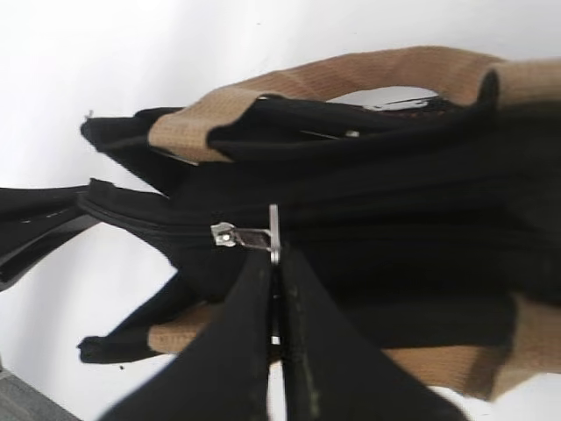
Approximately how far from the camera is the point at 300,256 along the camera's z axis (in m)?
0.112

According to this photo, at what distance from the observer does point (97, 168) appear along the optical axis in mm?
424

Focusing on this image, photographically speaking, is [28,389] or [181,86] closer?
[181,86]

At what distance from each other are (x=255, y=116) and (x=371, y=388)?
128 millimetres

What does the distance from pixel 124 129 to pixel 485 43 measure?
22.9 centimetres

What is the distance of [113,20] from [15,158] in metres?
0.195

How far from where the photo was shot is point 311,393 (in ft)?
0.198

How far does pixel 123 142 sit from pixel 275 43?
0.671 ft

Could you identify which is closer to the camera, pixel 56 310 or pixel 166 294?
pixel 166 294

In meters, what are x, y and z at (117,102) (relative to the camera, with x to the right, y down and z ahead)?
(-0.156, -0.088, 0.410)

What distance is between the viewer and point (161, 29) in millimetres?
384

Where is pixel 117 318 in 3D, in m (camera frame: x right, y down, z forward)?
(-0.160, 0.120, 0.420)

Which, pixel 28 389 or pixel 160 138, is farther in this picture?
pixel 28 389

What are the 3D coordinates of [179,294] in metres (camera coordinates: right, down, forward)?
(-0.042, 0.040, 0.175)

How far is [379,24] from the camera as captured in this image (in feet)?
0.999

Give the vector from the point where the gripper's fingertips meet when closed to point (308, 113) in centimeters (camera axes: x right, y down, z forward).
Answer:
(1.1, -5.7, 4.6)

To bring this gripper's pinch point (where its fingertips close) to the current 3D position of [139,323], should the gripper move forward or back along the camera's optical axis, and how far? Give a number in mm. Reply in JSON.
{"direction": "forward", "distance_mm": 52}

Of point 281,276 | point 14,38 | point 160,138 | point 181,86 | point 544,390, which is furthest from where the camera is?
point 14,38

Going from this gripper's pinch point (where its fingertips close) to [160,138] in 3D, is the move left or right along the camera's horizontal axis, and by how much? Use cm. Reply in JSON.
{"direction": "left", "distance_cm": 4.4}

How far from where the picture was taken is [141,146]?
6.70 inches

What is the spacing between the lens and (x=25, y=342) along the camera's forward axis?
480mm

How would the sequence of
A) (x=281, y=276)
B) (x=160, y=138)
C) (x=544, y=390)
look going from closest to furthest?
(x=281, y=276), (x=160, y=138), (x=544, y=390)

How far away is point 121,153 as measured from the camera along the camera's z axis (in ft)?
0.568

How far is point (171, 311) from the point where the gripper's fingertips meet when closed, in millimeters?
71

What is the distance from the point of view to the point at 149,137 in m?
0.163

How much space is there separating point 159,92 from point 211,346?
351mm

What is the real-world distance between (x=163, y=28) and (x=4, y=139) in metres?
0.240
